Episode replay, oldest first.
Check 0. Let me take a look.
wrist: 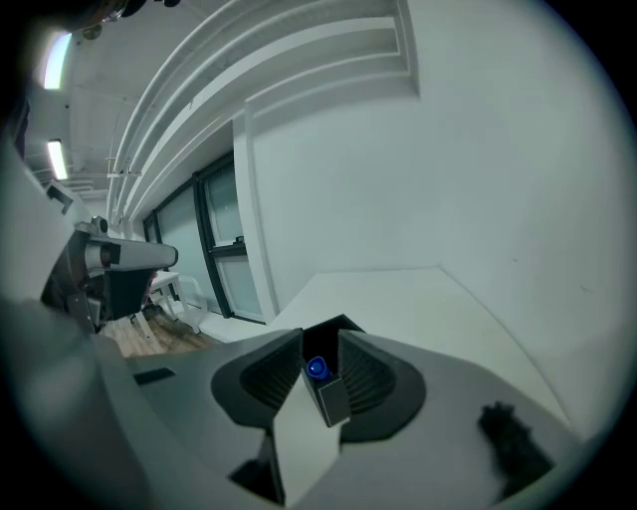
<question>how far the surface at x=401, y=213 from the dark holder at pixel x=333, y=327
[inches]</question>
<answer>About 22.7 in apart.</answer>
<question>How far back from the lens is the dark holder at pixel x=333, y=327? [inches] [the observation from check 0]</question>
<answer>Roughly 8.6 in from the viewpoint.</answer>
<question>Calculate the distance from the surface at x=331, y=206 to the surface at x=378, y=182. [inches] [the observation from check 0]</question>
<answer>Approximately 9.2 in.</answer>
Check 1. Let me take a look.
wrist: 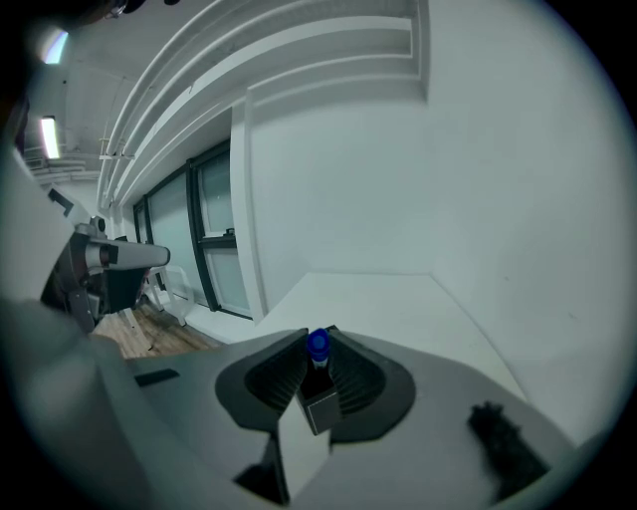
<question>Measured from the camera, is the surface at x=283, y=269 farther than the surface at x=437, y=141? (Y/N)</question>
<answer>Y</answer>
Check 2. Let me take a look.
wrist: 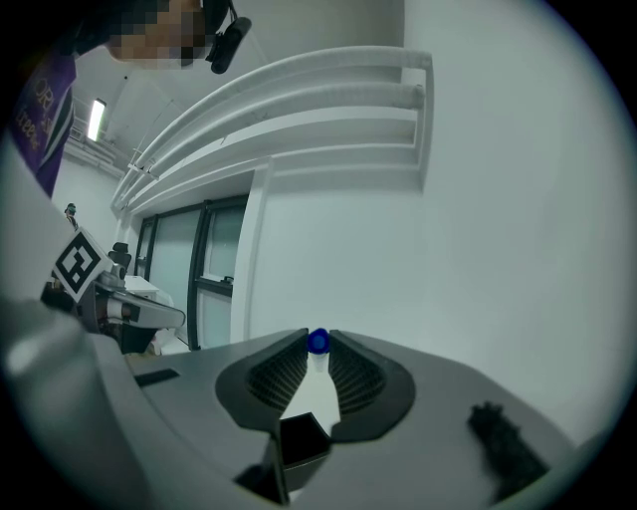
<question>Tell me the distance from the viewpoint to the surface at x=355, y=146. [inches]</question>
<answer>31.0 in or so.</answer>
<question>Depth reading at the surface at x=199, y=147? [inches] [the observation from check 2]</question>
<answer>Close to 33.4 in.</answer>
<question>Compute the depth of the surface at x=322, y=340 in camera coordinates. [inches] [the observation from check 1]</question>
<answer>Roughly 4.1 in.</answer>
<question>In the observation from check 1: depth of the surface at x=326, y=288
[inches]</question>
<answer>I'd say 22.9 in.</answer>
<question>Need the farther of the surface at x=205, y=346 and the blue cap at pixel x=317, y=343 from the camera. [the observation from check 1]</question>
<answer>The surface at x=205, y=346 is further.</answer>
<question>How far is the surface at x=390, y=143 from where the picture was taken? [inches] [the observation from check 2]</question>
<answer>Approximately 28.9 in.</answer>
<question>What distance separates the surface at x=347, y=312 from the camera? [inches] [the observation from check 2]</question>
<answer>Its depth is about 26.8 in.</answer>
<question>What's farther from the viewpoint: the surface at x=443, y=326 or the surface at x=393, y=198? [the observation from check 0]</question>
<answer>Looks like the surface at x=393, y=198.</answer>
